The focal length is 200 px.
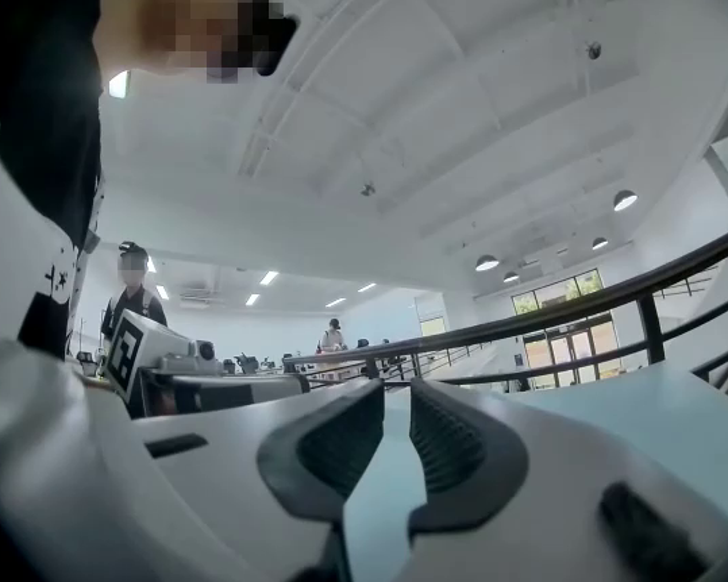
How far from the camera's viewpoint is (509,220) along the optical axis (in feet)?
14.697

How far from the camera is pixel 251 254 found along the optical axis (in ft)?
9.135

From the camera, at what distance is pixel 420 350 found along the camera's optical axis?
3.461ft

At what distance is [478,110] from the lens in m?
2.060

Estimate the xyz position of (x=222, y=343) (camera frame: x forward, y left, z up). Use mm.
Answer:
(5811, 4452, -1663)

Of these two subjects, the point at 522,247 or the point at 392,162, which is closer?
the point at 392,162

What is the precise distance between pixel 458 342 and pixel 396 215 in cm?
410.7

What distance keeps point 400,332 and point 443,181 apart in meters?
4.002

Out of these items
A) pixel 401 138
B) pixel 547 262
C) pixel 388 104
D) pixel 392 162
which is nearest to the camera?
pixel 388 104

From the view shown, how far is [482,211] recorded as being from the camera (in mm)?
4249

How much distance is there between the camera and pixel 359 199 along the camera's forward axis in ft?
12.638

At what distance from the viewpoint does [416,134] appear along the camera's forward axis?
2537mm

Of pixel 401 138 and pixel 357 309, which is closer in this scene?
pixel 401 138

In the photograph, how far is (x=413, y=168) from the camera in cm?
320.5

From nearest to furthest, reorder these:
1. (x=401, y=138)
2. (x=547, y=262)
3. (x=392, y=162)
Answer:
(x=401, y=138), (x=392, y=162), (x=547, y=262)

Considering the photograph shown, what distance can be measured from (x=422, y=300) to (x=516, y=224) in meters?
3.385

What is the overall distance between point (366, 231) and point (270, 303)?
4320mm

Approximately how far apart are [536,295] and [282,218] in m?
7.207

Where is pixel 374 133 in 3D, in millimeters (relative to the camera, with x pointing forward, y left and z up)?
(2387, -95, 2189)

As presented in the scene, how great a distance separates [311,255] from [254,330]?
4362mm

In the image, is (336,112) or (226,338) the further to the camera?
(226,338)

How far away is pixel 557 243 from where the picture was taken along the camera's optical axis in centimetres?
459.7

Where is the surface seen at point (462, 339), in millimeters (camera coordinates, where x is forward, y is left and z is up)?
(864, -449, -230)
